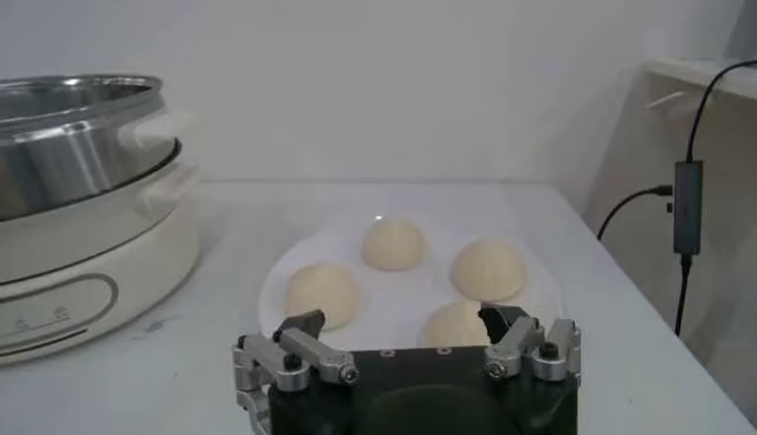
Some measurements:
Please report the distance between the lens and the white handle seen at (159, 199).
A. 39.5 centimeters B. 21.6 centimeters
A.
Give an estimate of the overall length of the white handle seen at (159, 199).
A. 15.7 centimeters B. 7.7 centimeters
B.
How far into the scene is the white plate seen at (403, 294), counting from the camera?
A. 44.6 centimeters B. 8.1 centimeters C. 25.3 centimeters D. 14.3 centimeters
A.
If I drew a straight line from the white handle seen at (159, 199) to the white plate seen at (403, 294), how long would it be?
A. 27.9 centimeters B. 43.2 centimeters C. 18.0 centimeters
A.
